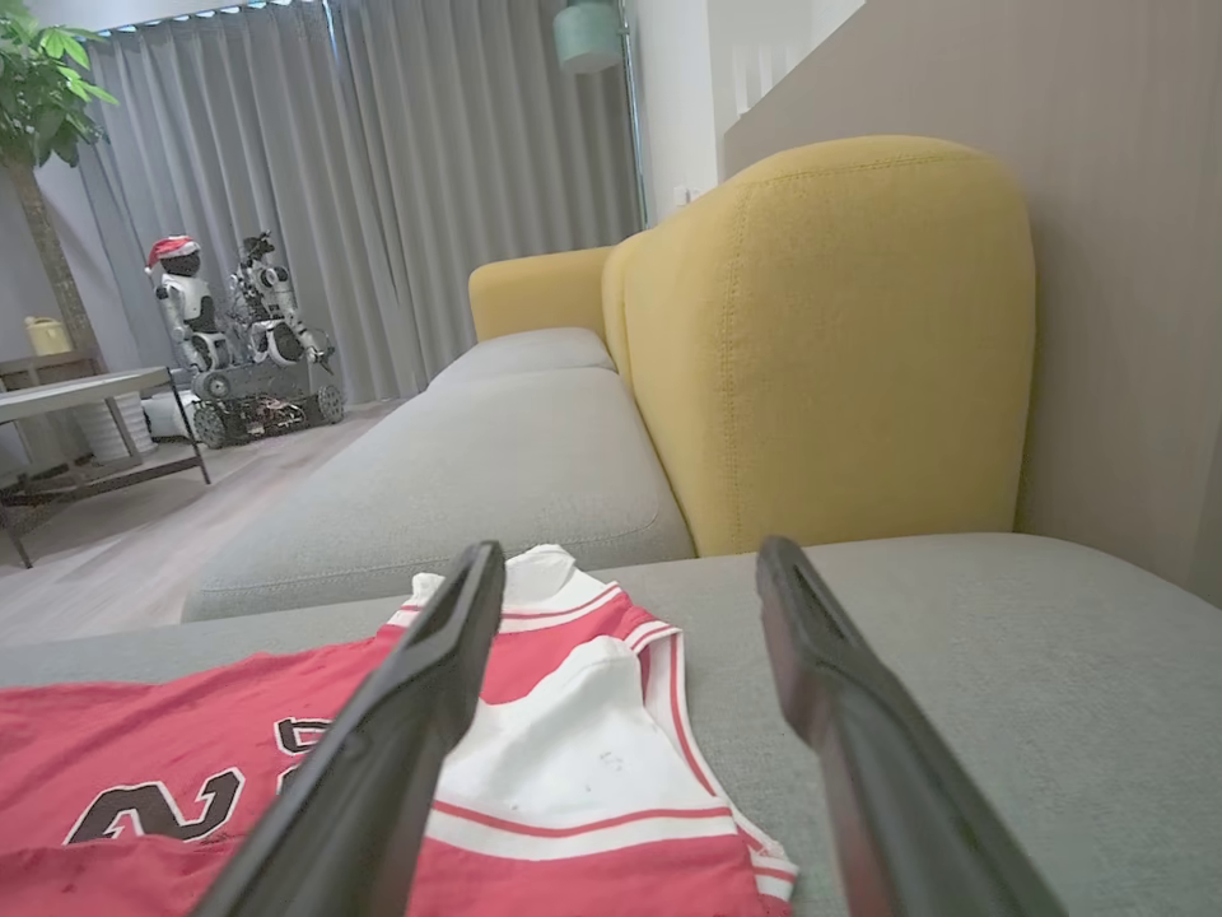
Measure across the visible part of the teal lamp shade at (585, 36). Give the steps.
Actual span: about 29.5 cm
Opposite edges: (554, 36), (620, 36)
Span in pixels = 620 - 554 = 66 px
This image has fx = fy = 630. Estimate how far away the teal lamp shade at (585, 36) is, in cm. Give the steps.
Distance = focal length * actual span / span in pixels = 630 * 29.5 / 66 = 281.6 cm
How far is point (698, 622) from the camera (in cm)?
39.3
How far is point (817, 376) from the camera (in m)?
0.55
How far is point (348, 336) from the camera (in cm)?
359.1
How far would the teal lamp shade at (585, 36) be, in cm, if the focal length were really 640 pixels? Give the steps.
Distance = focal length * actual span / span in pixels = 640 * 29.5 / 66 = 286.1 cm
